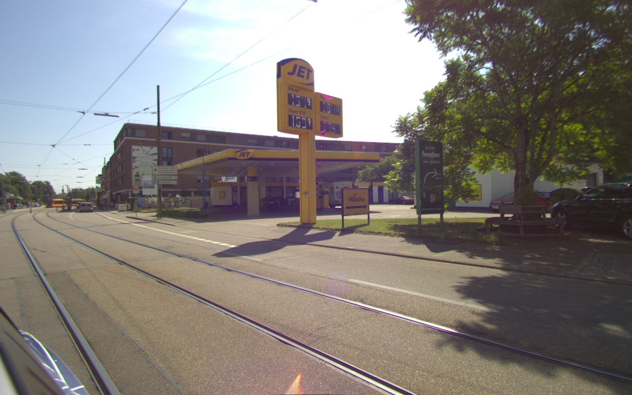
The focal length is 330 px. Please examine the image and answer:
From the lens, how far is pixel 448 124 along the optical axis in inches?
617

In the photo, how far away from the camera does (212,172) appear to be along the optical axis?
40449 millimetres

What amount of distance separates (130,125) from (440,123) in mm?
70672

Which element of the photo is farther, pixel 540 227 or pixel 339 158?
pixel 339 158

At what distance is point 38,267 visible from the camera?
7.73 metres

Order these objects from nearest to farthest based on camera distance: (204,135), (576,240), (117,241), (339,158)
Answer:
(576,240) → (117,241) → (339,158) → (204,135)

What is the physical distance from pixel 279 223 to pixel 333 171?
23.3 m

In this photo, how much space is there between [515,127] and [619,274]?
727 centimetres

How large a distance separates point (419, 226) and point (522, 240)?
4.10 metres

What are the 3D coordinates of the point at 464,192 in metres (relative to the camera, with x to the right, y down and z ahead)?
(6.91, -0.19, 14.76)

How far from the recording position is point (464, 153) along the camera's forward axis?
14.5 meters

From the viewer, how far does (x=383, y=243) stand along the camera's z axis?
10500 mm

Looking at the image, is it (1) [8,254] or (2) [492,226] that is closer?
(1) [8,254]

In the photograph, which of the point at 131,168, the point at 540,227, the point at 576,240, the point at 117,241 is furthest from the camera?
the point at 131,168

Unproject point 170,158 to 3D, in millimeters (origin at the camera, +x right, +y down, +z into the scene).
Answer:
(-30846, -8071, 72147)

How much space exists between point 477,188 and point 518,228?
449 centimetres

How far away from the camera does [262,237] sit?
1357 cm

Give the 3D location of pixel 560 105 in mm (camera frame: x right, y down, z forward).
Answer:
(7464, -2653, 9831)

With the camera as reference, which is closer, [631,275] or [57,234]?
[631,275]

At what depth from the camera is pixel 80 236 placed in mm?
14996

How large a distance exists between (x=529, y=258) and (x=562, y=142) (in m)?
10.1

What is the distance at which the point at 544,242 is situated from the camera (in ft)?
30.7

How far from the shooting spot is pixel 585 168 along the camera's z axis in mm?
14036
